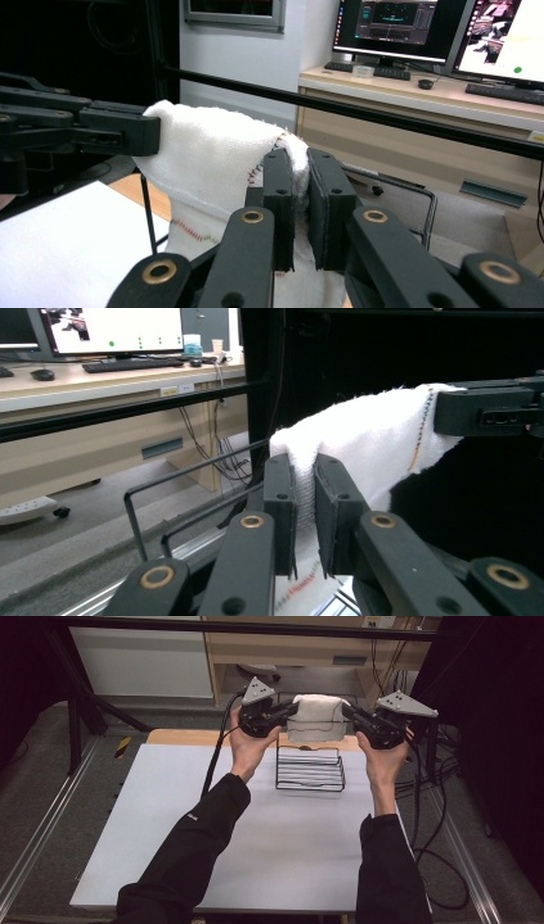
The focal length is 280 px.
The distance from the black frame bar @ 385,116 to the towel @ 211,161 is 90 centimetres.
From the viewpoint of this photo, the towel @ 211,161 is 15 centimetres away.
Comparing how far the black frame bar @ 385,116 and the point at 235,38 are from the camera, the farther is the point at 235,38.
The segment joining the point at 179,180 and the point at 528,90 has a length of 161 centimetres.
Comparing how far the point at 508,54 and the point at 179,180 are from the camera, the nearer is the point at 179,180.
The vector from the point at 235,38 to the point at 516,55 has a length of 130 centimetres.
